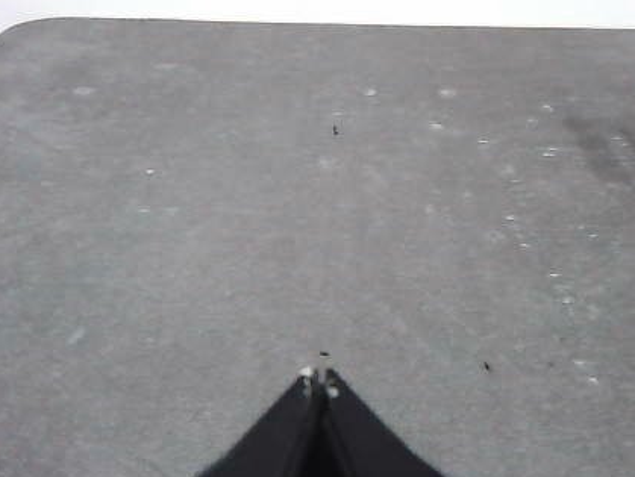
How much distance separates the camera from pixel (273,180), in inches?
Looks like 17.8 in.
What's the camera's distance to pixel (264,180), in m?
Depth: 0.453 m.
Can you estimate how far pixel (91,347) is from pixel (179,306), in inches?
It's about 1.8 in.
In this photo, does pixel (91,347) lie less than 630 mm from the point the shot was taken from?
Yes.
